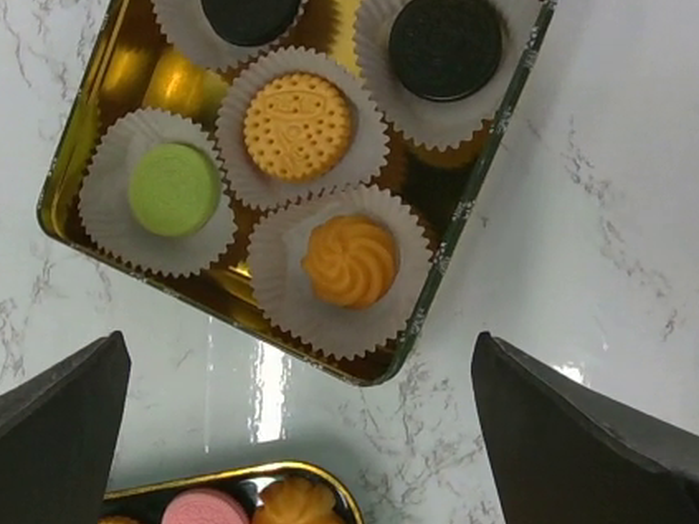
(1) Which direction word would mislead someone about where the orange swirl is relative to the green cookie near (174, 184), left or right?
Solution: Left.
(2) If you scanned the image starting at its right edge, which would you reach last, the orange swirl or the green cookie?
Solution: The green cookie.
